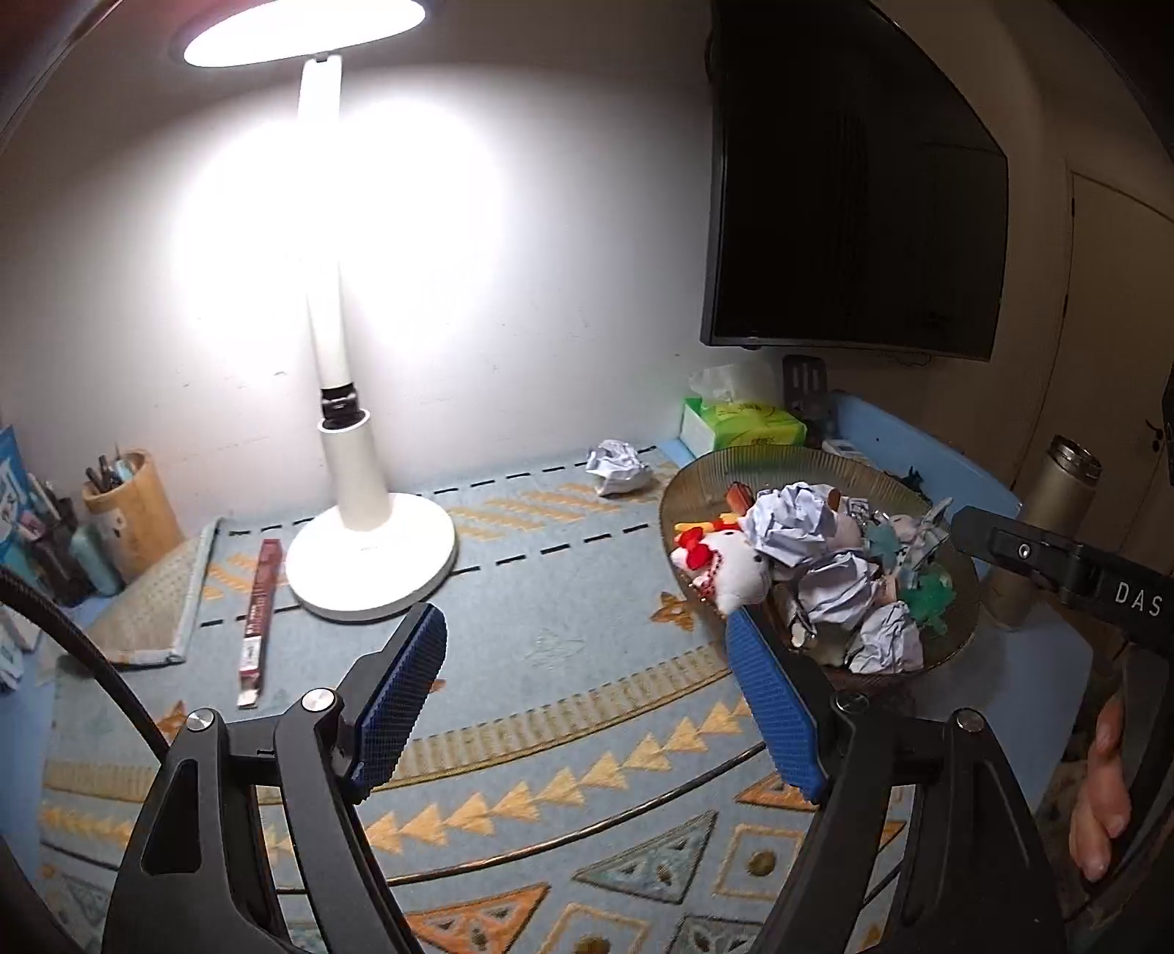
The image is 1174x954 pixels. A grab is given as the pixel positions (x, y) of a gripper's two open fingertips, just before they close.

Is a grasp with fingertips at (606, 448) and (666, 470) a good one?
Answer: No

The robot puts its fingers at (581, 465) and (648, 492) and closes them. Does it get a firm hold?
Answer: Yes

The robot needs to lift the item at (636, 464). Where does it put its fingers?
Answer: [[583, 465], [656, 487]]

